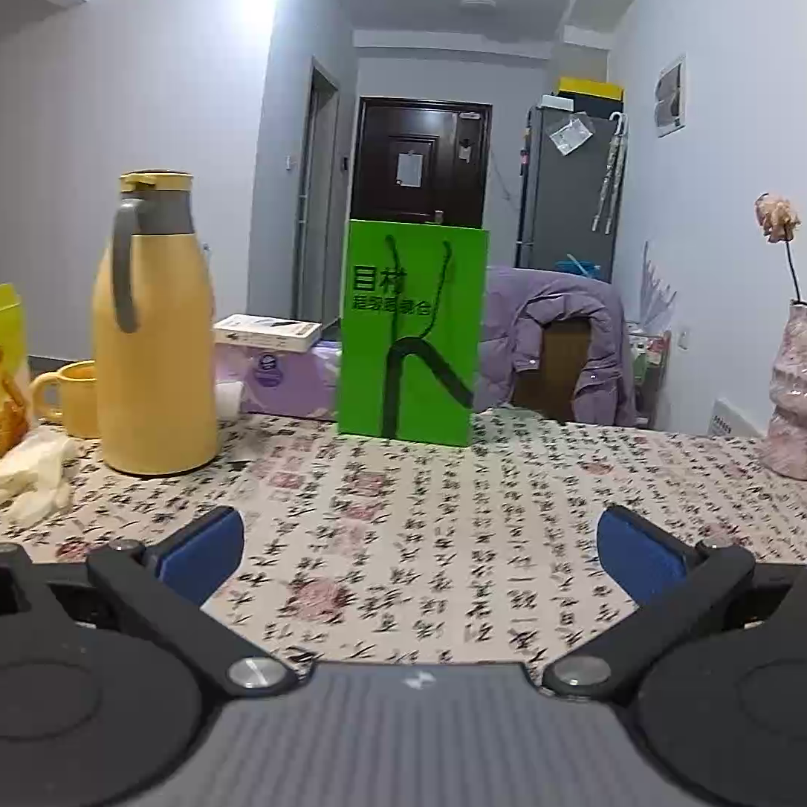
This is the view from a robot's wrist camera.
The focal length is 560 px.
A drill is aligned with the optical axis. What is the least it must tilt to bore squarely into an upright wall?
about 18°

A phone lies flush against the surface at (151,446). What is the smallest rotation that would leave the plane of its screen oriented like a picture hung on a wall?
about 2°

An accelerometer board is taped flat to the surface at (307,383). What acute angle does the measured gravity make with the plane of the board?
about 2°

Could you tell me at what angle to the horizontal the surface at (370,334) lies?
about 88°

